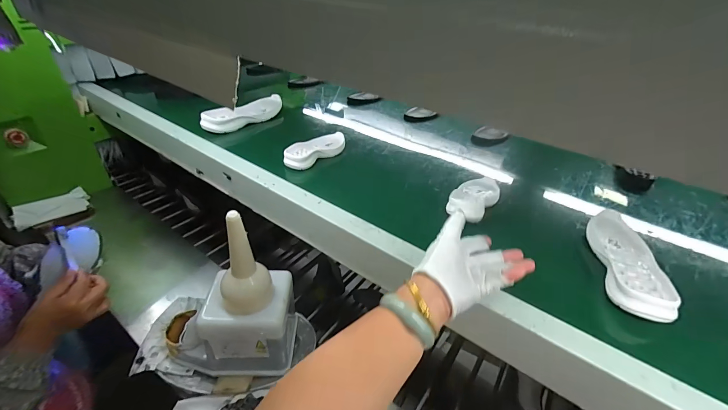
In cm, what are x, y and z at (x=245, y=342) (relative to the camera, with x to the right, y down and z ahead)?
(-21.9, 25.2, 59.0)

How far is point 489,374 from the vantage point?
0.927m

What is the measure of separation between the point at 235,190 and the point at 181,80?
0.259 metres

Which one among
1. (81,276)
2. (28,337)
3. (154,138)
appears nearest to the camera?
(28,337)

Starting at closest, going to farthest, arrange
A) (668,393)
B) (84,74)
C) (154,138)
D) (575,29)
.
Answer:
1. (668,393)
2. (575,29)
3. (154,138)
4. (84,74)

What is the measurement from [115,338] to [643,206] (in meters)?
1.716

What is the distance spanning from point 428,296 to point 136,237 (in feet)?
4.335

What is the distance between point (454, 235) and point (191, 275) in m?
1.460

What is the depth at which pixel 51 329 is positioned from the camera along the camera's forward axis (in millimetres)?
539

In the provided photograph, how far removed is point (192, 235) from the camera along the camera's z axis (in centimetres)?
111.3

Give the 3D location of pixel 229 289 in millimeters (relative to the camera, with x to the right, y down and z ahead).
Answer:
(-236, 149, 564)

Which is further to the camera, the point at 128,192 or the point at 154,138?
the point at 128,192

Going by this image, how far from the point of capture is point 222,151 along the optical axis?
72.9 cm

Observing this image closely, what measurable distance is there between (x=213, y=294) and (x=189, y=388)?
0.594 ft

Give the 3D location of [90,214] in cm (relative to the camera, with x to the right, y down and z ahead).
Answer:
(-99.4, 3.4, 116.8)

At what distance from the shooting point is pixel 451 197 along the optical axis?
56.3 centimetres

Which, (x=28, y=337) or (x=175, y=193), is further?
(x=175, y=193)

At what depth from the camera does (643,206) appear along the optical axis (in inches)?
25.47

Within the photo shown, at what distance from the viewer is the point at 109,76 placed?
1.200 metres

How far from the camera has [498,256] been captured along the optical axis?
1.340 ft

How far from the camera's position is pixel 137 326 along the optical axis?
1.310 meters

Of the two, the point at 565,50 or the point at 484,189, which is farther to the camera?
the point at 565,50

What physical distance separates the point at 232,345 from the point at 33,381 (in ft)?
1.051
